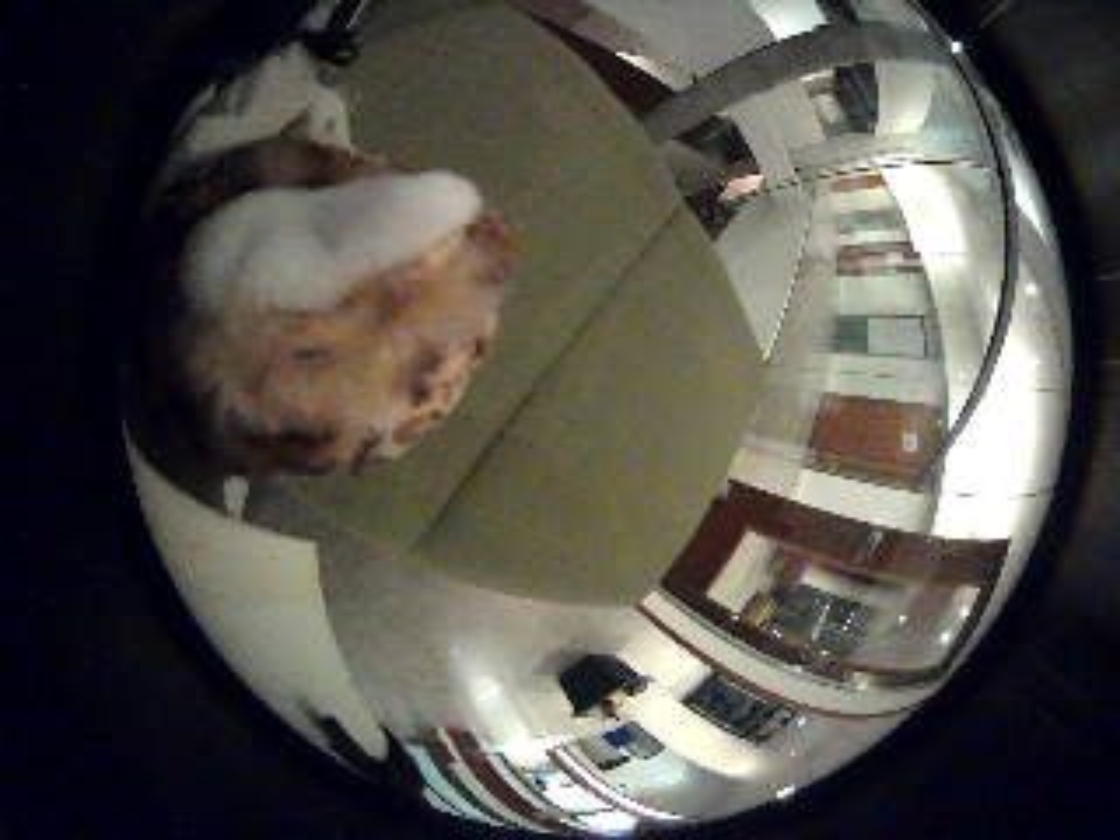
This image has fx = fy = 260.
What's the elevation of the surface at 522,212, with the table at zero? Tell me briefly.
Measured up from the table, the surface at 522,212 is at 0.0 cm.
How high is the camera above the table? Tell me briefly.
The lens's height over the table is 29.6 cm.
